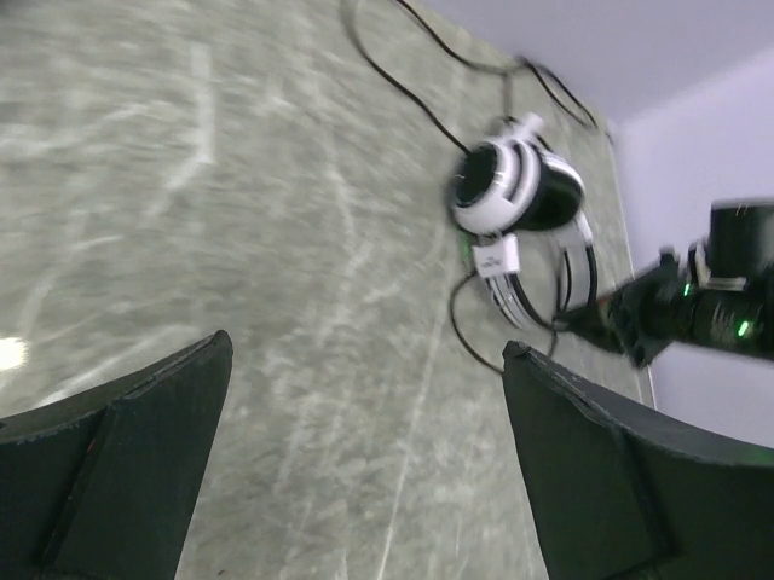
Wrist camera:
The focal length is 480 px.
Prompt: If the photo were cut along a vertical line running between the marble and the white headphones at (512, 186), which piece would hold the white headphones, the left or right one?
Options: right | left
Response: right

Prompt: Would shifting the marble to the left, in the camera's view, reduce its clearance from the white headphones?
Options: yes | no
Response: no

